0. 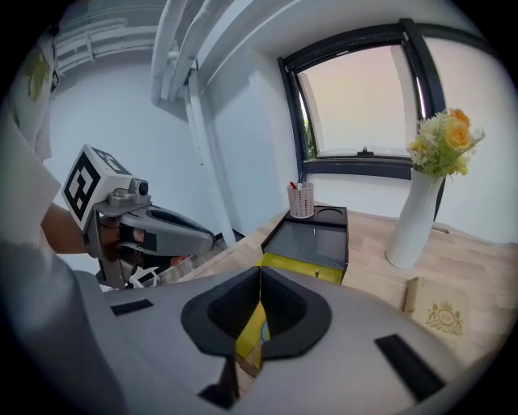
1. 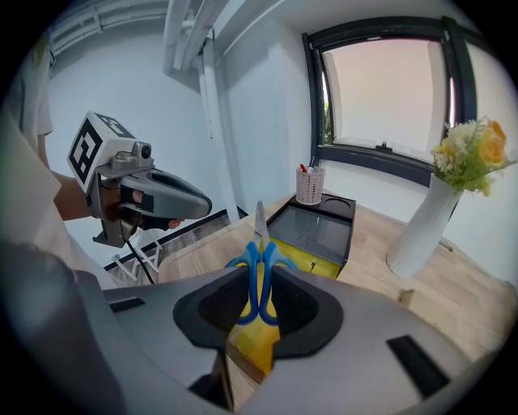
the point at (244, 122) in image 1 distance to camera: 91.1 centimetres
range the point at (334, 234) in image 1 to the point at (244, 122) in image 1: 106.0 centimetres
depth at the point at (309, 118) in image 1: 68.9 centimetres
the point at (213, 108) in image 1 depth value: 85.0 centimetres
